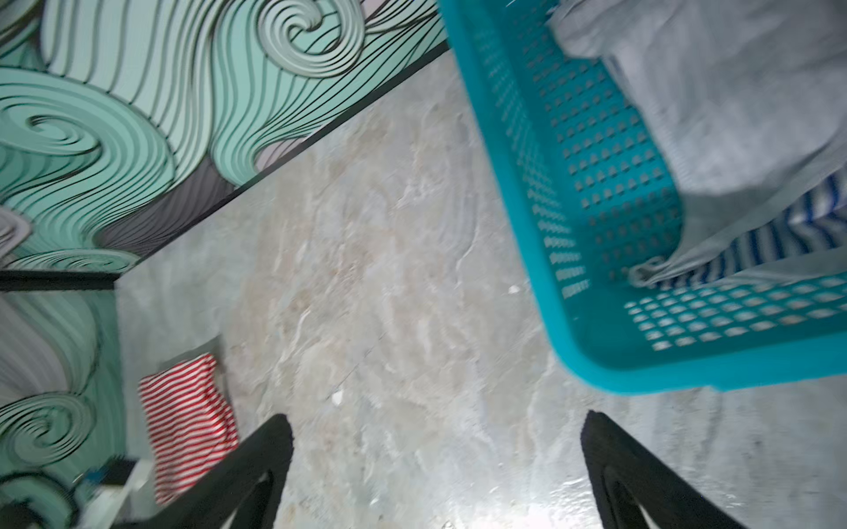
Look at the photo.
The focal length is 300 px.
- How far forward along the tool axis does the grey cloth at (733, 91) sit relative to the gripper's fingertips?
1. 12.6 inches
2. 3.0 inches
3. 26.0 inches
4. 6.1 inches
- 4.
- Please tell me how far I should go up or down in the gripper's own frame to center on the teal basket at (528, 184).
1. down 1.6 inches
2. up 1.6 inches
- 2.
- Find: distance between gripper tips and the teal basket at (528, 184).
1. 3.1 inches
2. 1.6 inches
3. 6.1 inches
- 3.
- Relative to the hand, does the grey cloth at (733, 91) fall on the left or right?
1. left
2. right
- 2.
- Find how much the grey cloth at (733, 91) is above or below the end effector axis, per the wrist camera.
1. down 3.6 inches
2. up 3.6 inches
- 2.
